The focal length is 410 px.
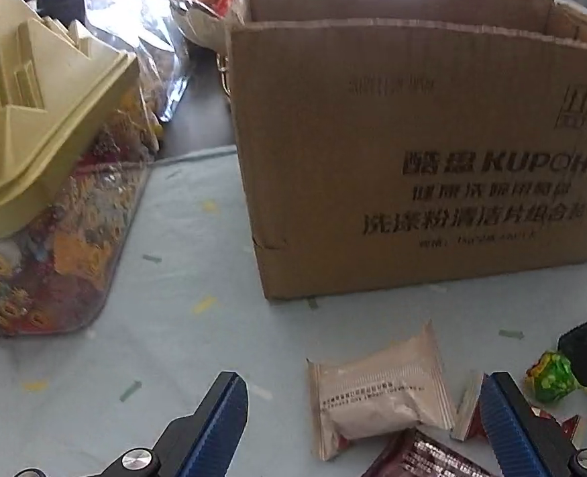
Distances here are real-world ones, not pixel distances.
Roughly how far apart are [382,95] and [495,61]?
0.046 m

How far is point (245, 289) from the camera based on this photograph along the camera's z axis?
23.7 cm

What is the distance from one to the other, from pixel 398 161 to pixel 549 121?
0.236ft

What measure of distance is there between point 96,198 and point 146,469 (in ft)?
0.681

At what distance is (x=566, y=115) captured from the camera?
0.486 feet

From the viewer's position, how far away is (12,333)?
0.708 ft

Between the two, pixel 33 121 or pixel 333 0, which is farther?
pixel 333 0

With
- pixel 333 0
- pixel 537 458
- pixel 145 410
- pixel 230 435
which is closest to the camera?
pixel 537 458

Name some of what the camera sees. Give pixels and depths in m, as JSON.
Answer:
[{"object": "beige packet", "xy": [382, 400], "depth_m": 0.149}, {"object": "yellow stepped lid", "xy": [27, 192], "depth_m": 0.164}, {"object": "brown cardboard box", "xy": [436, 151], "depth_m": 0.162}]

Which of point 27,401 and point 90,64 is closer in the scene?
point 27,401

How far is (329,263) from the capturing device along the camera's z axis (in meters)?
0.208

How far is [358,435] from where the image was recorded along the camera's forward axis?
154 millimetres

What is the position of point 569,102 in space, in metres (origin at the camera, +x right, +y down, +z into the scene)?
(0.116, -0.063, 0.143)

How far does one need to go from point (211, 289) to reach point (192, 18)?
0.281m

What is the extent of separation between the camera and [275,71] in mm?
136

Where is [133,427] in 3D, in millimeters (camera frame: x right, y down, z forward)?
(-82, 89, 177)

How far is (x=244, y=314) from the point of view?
0.223 m

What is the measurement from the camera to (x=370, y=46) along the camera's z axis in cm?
13.1
